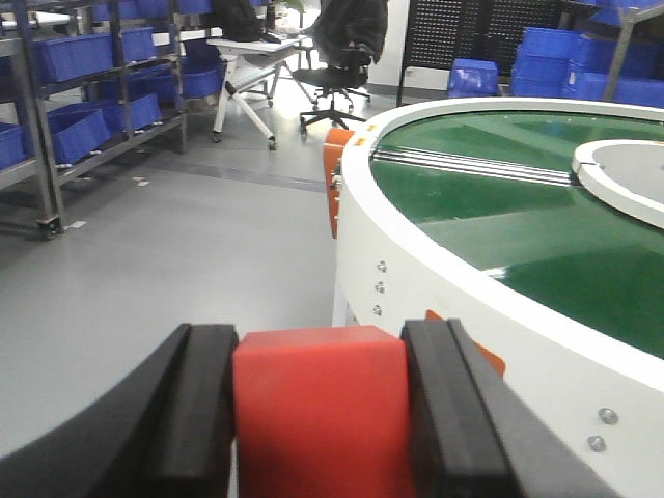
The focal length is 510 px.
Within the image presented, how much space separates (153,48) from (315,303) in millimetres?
2092

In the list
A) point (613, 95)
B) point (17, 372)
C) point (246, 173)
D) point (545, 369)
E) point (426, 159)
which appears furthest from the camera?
point (246, 173)

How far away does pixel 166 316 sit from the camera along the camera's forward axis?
1943 mm

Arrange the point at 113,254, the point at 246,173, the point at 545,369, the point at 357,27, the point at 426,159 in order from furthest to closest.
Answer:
1. the point at 357,27
2. the point at 246,173
3. the point at 113,254
4. the point at 426,159
5. the point at 545,369

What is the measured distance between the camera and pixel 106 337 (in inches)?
71.37

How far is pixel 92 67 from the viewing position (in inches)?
99.68

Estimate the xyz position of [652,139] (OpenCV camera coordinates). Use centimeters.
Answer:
(103.6, -27.1, 160.7)

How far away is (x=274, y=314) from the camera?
2002mm

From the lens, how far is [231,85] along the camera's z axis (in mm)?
3743

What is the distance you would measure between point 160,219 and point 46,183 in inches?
22.14

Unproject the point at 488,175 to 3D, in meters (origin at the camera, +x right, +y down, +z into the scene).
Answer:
(0.394, -0.119, 1.202)

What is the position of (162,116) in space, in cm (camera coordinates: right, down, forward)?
(-107.7, -75.0, 350.8)

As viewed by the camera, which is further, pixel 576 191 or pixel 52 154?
pixel 52 154

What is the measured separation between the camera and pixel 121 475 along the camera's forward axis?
0.236 feet

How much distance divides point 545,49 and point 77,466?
4.08 m

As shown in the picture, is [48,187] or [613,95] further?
[613,95]

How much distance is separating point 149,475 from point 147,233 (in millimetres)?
2597

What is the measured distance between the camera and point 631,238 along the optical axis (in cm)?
93.1

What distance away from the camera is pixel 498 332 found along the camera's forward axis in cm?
64.2

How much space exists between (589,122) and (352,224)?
47.61 inches

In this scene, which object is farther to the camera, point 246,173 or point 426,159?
point 246,173

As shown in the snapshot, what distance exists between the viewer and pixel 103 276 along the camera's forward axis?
2.17m

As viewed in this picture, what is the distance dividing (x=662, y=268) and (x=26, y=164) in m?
2.30
